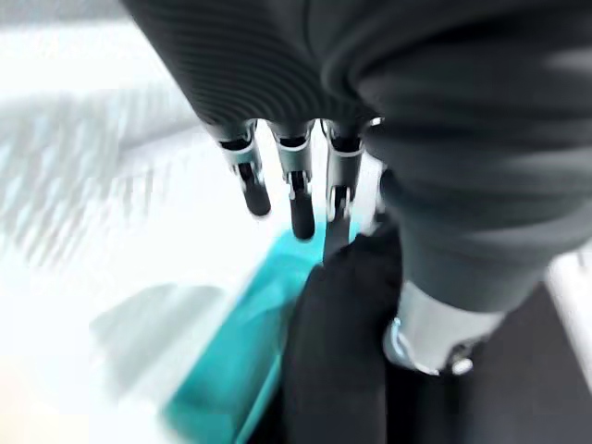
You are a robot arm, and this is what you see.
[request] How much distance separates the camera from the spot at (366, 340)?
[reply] 107 mm
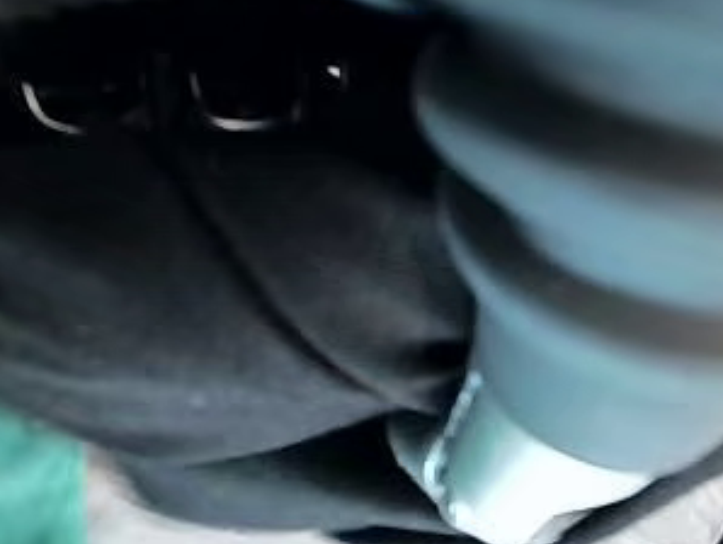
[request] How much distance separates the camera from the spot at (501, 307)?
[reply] 78 mm
